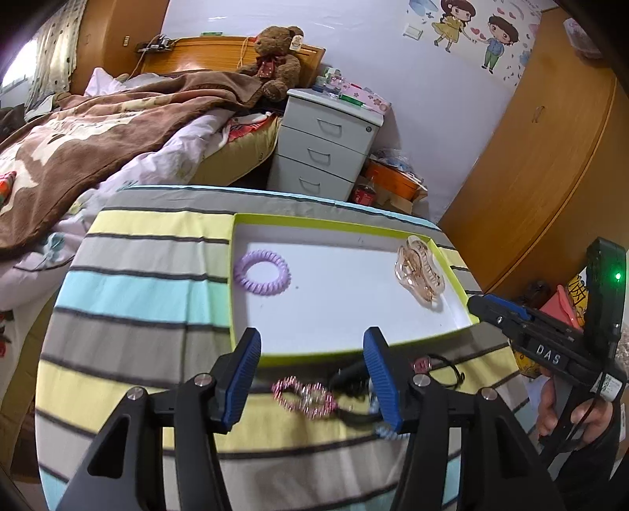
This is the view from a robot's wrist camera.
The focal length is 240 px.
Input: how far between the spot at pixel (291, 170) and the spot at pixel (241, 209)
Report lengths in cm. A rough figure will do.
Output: 82
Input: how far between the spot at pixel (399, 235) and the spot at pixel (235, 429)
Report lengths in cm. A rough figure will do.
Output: 30
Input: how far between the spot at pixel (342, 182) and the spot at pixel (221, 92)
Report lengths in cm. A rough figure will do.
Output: 65
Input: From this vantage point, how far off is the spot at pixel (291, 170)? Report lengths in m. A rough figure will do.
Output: 1.03
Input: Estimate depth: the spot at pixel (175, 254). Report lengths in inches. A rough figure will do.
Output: 9
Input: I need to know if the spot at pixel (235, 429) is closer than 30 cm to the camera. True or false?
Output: True.
